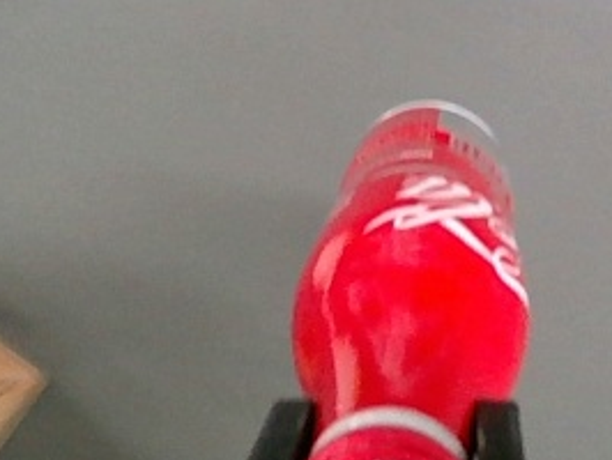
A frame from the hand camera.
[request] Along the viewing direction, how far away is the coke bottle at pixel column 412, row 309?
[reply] 15.0cm
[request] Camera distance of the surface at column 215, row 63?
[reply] 58.3cm
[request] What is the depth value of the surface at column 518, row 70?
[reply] 54.5cm
